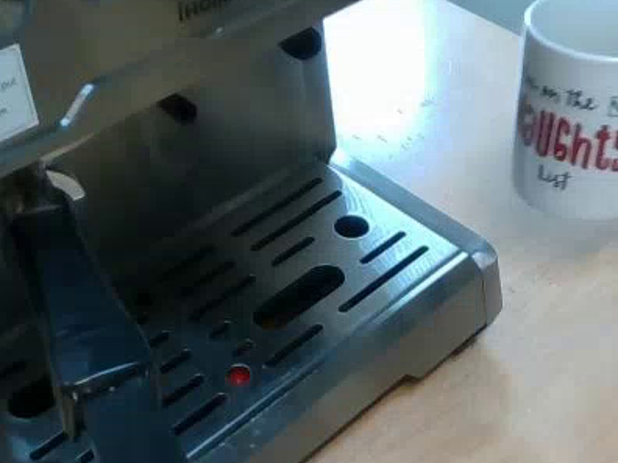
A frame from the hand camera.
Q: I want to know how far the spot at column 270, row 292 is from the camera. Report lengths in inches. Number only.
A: 18.4
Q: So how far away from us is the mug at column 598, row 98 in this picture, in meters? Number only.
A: 0.451
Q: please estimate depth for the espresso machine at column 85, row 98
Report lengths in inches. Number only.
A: 10.5
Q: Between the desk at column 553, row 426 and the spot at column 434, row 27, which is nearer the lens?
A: desk at column 553, row 426
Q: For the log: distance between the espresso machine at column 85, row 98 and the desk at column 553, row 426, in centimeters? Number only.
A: 31.0
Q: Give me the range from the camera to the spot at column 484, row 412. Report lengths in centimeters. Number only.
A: 48.0
